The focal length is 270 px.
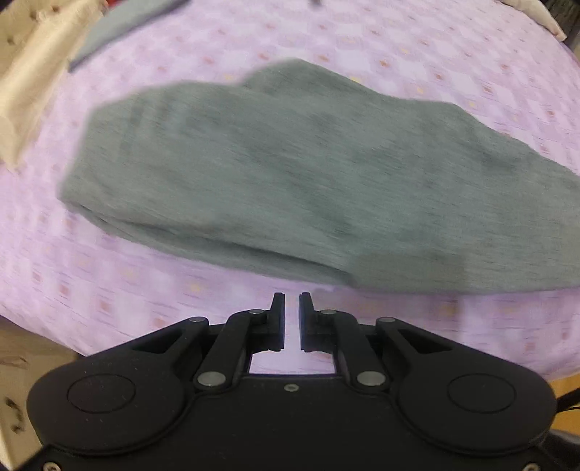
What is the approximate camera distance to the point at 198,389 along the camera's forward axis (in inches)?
2.18

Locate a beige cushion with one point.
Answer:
(31,80)

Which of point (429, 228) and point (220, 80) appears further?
point (220, 80)

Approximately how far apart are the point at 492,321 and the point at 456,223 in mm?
98

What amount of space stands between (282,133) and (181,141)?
0.10m

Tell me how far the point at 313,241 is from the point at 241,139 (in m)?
0.11

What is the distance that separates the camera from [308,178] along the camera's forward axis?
8.60 inches

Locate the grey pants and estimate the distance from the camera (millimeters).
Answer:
[296,174], 219 millimeters

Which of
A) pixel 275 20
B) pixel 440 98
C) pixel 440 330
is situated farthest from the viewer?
pixel 275 20

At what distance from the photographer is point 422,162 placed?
0.752 feet

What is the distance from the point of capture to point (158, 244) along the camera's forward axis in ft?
0.74

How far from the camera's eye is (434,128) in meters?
0.23

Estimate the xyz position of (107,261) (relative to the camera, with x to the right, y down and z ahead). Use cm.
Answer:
(-19.8, 2.1, 23.7)

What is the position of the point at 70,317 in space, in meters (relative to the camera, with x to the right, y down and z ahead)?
(-0.266, 0.090, 0.228)

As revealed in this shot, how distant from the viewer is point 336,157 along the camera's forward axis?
0.23 meters

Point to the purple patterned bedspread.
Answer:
(109,282)

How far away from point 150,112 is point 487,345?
423 mm

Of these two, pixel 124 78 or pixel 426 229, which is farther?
pixel 124 78

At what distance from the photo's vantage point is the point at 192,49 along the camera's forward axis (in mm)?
317

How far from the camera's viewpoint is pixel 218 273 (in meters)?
0.23
